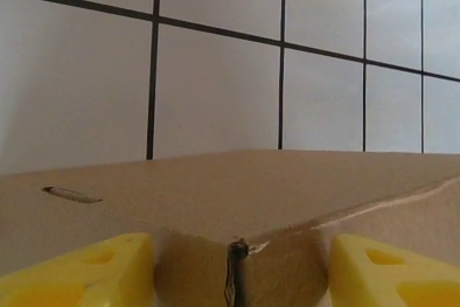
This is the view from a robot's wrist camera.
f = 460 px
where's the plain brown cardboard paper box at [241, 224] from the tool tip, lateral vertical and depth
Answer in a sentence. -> Reaching the plain brown cardboard paper box means the fingers travel 0.0 cm right, 0.5 cm up and 0.3 cm forward.
